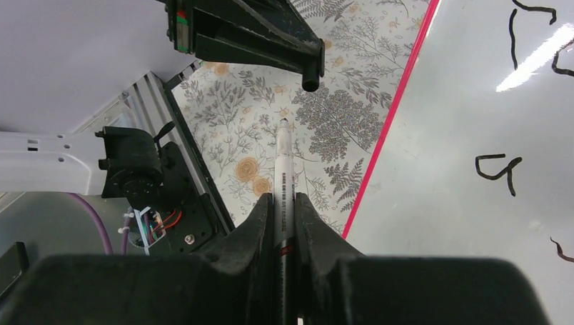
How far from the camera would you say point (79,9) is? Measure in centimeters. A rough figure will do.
about 51 cm

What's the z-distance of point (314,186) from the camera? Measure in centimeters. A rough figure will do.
about 42 cm

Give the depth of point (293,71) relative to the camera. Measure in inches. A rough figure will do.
about 8 in

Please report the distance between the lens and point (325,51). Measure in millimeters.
about 500 mm

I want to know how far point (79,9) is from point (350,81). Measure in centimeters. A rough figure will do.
about 47 cm

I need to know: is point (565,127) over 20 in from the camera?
no

